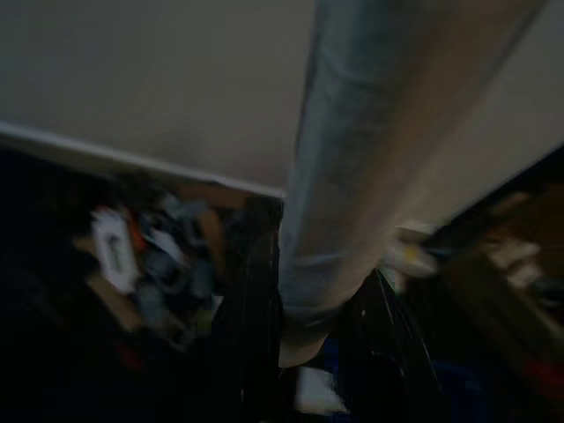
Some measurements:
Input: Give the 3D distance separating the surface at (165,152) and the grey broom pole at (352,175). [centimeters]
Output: 37.4
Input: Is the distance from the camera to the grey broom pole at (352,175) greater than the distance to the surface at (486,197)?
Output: Nope
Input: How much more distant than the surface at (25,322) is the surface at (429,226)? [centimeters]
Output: 10.1
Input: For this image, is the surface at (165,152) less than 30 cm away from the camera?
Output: Nope
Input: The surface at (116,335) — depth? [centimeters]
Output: 39.9
